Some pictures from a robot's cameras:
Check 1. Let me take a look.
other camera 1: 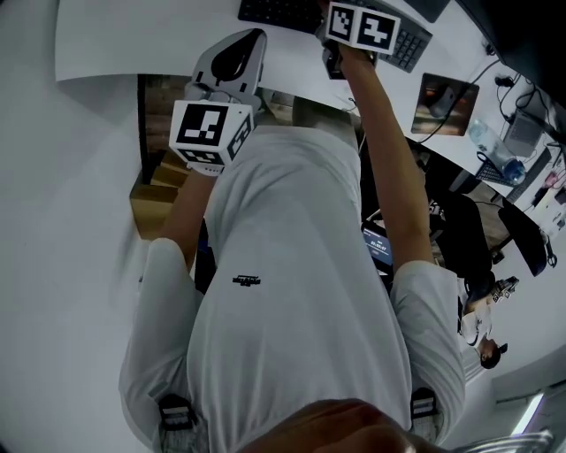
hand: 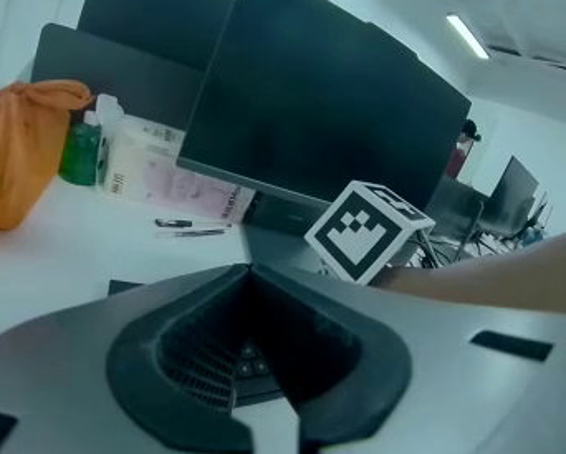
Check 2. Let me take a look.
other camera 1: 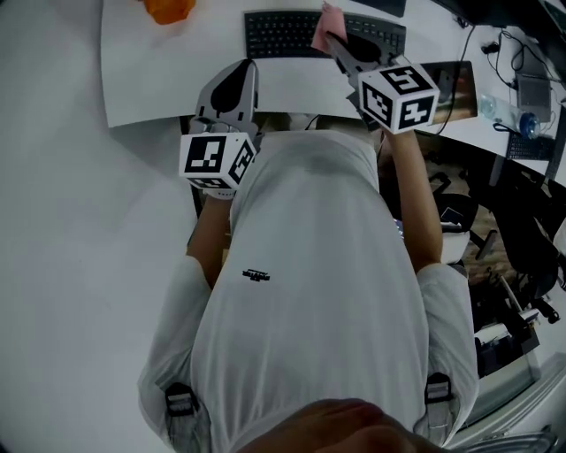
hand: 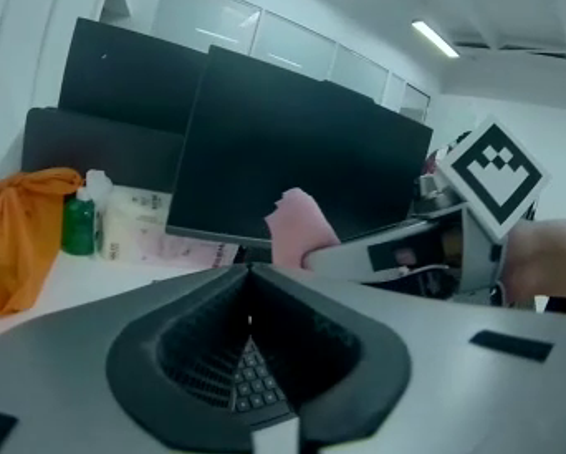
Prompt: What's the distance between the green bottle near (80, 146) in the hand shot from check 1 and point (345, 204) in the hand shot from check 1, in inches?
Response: About 16 in apart.

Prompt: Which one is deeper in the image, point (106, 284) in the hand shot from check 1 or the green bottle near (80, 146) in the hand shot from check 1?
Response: It's the green bottle near (80, 146) in the hand shot from check 1.

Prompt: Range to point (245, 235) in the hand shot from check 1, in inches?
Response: Depth: 19 in.

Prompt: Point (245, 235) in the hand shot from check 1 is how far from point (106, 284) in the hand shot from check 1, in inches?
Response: I get 10 in.

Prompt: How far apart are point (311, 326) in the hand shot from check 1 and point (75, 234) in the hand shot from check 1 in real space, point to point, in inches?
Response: The distance is about 14 in.

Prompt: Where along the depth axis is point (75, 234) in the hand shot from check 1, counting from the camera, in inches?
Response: Point (75, 234) in the hand shot from check 1 sits about 11 in away.

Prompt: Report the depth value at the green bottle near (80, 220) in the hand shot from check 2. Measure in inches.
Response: Maybe 15 in.

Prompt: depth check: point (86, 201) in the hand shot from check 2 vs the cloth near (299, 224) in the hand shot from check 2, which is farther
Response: Farther: point (86, 201) in the hand shot from check 2

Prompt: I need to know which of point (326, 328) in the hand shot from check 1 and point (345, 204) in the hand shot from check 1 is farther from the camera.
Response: I think point (345, 204) in the hand shot from check 1.

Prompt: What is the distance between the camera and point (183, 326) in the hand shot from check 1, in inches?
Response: I'd say 3 in.

